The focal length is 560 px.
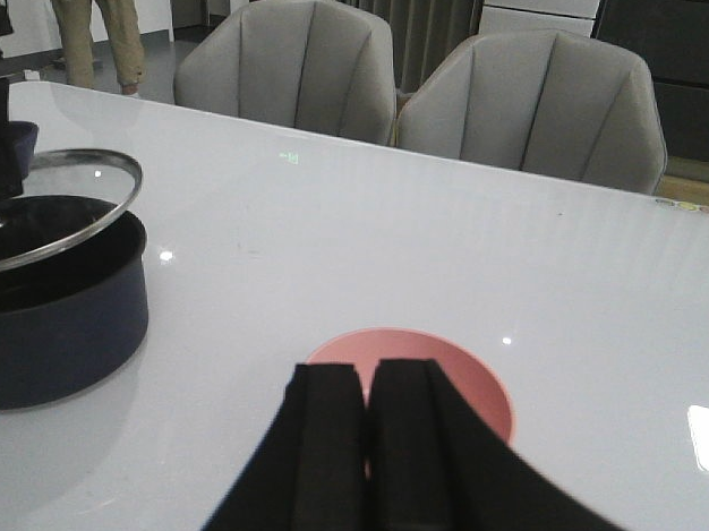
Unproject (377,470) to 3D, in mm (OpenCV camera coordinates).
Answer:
(3, 29, 79)

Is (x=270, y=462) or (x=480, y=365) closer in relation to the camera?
(x=270, y=462)

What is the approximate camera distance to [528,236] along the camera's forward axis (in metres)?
0.68

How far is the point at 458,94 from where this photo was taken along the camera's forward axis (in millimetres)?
1091

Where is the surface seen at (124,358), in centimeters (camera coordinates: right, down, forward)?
(-17.4, 7.0, 42.4)

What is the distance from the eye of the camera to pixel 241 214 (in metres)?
0.67

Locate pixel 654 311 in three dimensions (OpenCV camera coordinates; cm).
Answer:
(29.5, 4.5, 55.5)

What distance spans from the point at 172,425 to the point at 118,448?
3.6 centimetres

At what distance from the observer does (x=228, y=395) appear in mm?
414

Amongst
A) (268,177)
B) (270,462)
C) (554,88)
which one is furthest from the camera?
(554,88)

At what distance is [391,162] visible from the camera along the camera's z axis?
85.8cm

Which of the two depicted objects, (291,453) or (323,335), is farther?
(323,335)

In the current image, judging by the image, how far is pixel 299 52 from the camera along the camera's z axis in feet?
3.96

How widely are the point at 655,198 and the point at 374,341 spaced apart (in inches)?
23.59

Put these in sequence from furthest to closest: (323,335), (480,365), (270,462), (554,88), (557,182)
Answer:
(554,88)
(557,182)
(323,335)
(480,365)
(270,462)

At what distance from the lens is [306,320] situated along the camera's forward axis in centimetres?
49.7

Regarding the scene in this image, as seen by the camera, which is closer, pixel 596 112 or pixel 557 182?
pixel 557 182

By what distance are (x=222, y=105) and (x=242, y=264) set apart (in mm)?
748

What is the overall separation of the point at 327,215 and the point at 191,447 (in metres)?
0.37

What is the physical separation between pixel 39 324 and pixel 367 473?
0.33 m

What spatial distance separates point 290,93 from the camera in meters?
1.23

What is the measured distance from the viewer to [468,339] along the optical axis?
1.618 feet

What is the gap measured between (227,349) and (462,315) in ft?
0.71
